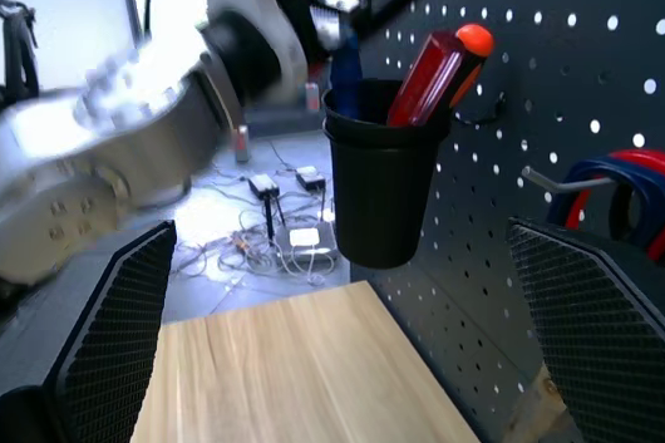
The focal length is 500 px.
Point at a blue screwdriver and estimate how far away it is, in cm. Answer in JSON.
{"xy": [346, 77], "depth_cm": 28.8}
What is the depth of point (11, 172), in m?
0.187
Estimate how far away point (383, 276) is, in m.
0.545
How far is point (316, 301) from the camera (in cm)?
57.2
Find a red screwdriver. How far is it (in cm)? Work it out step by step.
Position in the image: (436, 77)
Endpoints: (410, 126), (472, 24)
Size in pixels = √((472 - 410)² + (126 - 24)²) = 119 px
Real size ≈ 6.1 cm
Depth = focal length × real size / size in pixels = 500 × 6.1 / 119 = 25.6 cm
